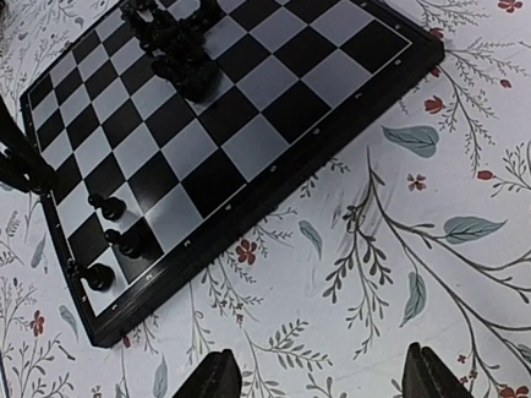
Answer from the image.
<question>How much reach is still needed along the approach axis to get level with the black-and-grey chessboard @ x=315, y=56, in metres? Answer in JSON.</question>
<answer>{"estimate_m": 0.196}</answer>
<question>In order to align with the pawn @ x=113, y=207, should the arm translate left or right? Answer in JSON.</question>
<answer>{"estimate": "left"}</answer>
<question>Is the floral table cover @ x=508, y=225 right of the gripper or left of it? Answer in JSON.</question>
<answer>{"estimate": "right"}</answer>
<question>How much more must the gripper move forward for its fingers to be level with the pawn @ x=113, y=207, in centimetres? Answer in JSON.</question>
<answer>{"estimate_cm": 14.4}</answer>
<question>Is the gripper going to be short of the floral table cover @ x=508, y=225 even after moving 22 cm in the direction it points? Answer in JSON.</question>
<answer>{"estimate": false}</answer>
